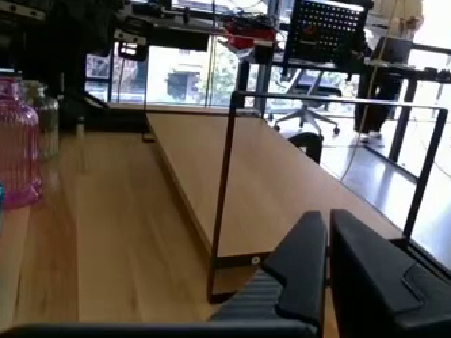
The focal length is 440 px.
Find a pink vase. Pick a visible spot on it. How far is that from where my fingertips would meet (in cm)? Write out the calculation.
Where the fingertips would meet: at (326, 229), depth ≈ 10.9 cm
Pink vase: at (3, 117), depth ≈ 41.2 cm
Forward = object depth − fingertip depth = 41.2 − 10.9 = 30.3 cm
Right of the fingertips ≈ -27.6 cm
Down from the fingertips ≈ -5.3 cm
Total distance = √(forward² + right² + down²) = √(30.3² + (-27.6)² + (-5.3)²) = 41.3 cm
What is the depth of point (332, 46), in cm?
260.5
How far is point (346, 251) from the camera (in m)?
0.08
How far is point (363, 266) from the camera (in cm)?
7.4
